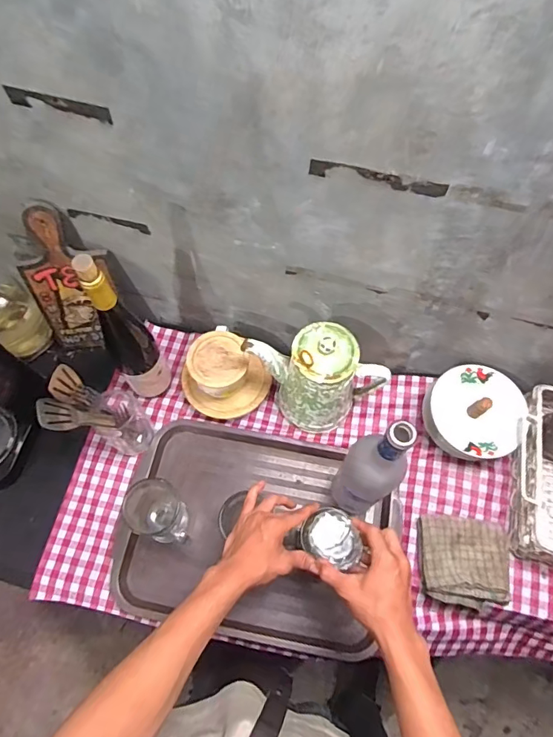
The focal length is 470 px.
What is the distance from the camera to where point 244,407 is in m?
0.811

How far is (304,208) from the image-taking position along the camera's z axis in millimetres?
564

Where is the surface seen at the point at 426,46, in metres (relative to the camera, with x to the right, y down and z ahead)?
(0.121, -0.258, 0.374)

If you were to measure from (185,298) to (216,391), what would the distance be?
0.185 meters

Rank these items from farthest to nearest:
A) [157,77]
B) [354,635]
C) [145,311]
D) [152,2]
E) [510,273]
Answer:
1. [145,311]
2. [354,635]
3. [510,273]
4. [157,77]
5. [152,2]

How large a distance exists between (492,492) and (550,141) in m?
0.523

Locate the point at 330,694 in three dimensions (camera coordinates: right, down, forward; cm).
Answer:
(14.1, 86.1, 123.2)

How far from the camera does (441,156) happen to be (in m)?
0.458

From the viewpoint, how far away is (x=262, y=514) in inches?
22.91

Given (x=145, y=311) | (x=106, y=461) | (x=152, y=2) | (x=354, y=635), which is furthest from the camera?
(x=145, y=311)

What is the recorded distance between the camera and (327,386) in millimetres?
669

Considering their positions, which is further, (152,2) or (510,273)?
(510,273)

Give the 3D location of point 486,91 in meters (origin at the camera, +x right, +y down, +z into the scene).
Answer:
(0.177, -0.233, 0.393)

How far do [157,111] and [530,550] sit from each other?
735 millimetres

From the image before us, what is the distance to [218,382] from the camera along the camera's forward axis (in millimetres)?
737

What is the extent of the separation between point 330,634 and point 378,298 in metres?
0.505

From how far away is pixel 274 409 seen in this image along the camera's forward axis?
2.748 ft

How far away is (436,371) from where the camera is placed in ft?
2.648

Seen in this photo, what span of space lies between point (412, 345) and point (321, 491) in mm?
288

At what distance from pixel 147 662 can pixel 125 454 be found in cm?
40.5

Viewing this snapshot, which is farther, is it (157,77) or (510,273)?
(510,273)

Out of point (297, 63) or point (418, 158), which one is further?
point (418, 158)

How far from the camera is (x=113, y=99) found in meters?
0.489
